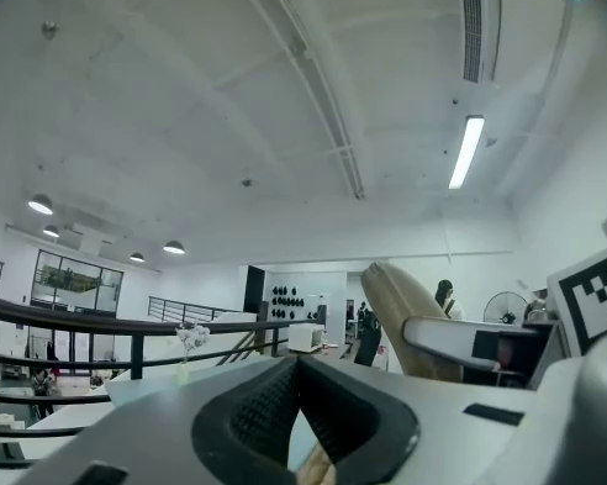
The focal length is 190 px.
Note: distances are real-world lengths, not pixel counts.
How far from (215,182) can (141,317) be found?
6.251 meters

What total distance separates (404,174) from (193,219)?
17.609 feet

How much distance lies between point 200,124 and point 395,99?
8.590 feet

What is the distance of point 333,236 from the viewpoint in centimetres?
358.5

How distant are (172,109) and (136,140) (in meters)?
1.081

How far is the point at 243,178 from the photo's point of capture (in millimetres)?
3530

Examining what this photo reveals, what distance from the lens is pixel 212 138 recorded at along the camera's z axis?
2.591 meters

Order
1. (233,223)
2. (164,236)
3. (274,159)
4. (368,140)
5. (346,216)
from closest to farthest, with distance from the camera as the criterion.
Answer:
1. (368,140)
2. (274,159)
3. (346,216)
4. (233,223)
5. (164,236)

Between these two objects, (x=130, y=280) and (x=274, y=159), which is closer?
(x=274, y=159)

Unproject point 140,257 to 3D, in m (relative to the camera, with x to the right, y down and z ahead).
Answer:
(-5.542, 0.401, 5.021)

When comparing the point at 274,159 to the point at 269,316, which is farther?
the point at 269,316

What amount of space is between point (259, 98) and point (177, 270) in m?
6.028

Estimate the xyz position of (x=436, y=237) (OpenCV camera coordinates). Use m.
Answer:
(2.260, -0.118, 2.845)

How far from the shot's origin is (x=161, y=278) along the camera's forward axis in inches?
235.29

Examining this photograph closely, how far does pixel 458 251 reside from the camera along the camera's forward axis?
263.4cm

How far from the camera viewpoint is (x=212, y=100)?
6.425 feet

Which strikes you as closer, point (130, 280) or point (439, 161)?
point (439, 161)

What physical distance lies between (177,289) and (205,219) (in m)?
2.722

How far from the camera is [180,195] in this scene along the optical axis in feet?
12.841

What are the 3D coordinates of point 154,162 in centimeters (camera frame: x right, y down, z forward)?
(-283.3, -162.3, 287.6)

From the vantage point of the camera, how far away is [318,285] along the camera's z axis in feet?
17.879

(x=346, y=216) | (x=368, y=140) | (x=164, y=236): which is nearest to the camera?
(x=368, y=140)

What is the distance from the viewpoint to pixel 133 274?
538.4 cm
